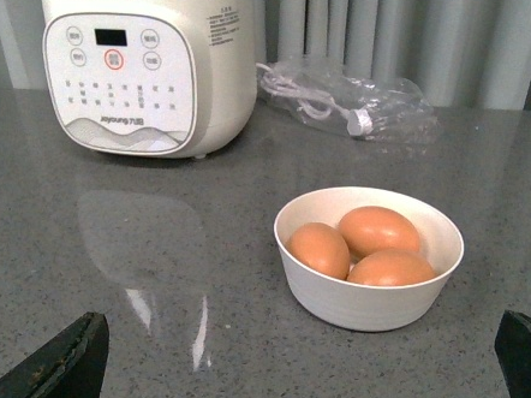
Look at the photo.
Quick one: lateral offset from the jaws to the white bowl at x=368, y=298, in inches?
2.1 inches to the right

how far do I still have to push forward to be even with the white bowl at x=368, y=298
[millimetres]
131 millimetres

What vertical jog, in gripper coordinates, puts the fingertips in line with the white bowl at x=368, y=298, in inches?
4.0 inches down

